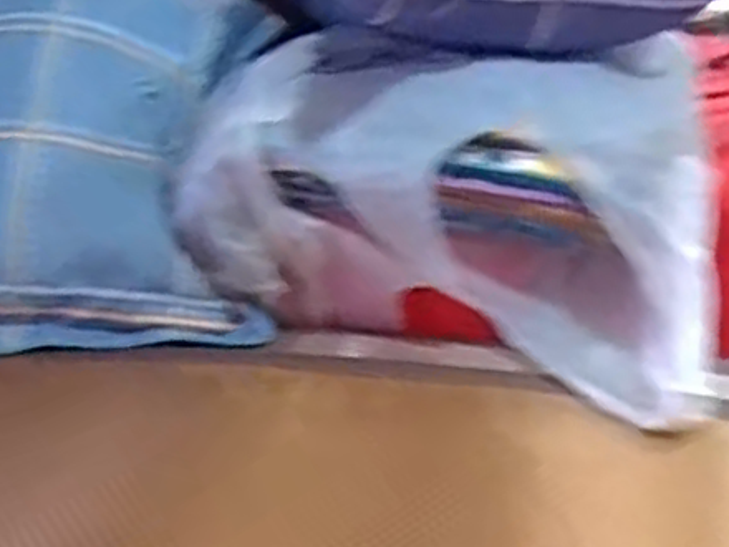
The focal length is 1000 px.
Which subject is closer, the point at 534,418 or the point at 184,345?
the point at 534,418

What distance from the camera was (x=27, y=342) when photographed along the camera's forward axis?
856mm

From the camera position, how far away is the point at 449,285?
822 millimetres

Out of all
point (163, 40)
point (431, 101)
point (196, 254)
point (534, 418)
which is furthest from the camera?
point (163, 40)

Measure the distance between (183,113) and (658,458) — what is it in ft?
1.990

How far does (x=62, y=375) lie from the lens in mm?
827

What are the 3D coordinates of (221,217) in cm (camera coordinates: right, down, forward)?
(-12.4, -4.8, 86.2)

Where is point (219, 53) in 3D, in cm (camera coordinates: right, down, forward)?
(-16.2, -24.6, 111.5)

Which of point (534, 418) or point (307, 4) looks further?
point (307, 4)

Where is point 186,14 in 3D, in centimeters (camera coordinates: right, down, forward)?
(-19.9, -28.9, 111.1)

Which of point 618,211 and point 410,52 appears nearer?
point 618,211

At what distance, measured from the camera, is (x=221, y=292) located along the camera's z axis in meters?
0.883

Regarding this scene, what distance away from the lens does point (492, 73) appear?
0.794 metres

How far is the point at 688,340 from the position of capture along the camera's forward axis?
0.737 metres

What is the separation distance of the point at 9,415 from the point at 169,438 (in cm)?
15.5

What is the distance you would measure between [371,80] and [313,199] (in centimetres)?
11.4

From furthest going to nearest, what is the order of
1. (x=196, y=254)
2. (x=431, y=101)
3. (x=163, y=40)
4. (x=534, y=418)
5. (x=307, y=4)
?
1. (x=307, y=4)
2. (x=163, y=40)
3. (x=196, y=254)
4. (x=431, y=101)
5. (x=534, y=418)

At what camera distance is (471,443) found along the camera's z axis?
68.9 centimetres

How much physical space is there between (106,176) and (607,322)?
0.478m

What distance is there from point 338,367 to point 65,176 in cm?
32.0

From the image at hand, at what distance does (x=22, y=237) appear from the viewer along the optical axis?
3.028ft

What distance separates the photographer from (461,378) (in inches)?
30.53

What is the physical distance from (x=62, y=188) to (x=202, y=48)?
10.78 inches
